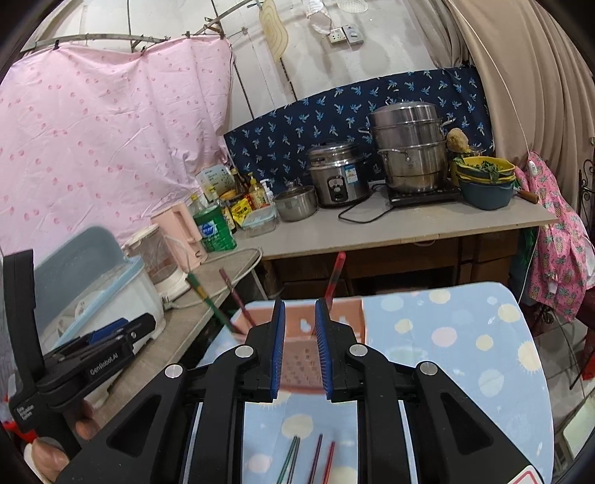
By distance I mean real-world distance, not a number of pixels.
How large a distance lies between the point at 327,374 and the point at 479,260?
86.5 centimetres

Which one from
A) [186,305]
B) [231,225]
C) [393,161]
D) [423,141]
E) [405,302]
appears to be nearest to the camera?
[405,302]

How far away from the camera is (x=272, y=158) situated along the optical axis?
47.88 inches

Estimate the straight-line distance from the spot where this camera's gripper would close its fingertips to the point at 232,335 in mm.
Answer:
213

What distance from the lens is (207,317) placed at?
1.693ft

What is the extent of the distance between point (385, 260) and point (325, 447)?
634 millimetres

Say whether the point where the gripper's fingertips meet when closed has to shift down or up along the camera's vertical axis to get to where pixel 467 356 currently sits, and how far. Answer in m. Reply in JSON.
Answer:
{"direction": "down", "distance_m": 0.134}

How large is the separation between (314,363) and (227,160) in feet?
4.234

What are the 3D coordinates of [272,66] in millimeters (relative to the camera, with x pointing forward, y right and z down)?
(996, -150, -1039)

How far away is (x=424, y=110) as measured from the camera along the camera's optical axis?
0.580 m

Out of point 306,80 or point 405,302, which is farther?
point 306,80

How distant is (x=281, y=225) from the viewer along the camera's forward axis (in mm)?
983

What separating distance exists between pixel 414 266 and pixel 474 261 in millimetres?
251

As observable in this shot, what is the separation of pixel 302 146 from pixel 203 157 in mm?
532

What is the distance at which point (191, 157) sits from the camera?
3.321ft

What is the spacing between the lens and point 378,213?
79.5 centimetres

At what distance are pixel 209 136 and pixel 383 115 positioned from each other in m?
0.880

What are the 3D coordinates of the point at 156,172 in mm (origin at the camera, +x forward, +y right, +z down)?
(779, -588, -322)

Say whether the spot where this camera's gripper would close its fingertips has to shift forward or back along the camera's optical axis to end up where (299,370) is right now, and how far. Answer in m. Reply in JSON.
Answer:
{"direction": "forward", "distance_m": 0.171}

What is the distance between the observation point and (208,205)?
113.1cm

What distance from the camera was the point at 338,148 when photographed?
2.769 ft

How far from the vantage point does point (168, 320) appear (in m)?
0.531

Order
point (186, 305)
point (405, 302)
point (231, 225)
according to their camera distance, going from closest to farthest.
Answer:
1. point (405, 302)
2. point (186, 305)
3. point (231, 225)

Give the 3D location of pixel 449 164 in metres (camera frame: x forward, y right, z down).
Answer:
(0.769, 0.633, -0.362)

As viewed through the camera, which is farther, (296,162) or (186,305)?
(296,162)

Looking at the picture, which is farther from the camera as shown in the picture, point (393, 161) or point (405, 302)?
point (393, 161)

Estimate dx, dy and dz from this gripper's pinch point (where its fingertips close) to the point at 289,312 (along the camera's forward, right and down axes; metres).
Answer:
(0.201, -0.015, 0.055)
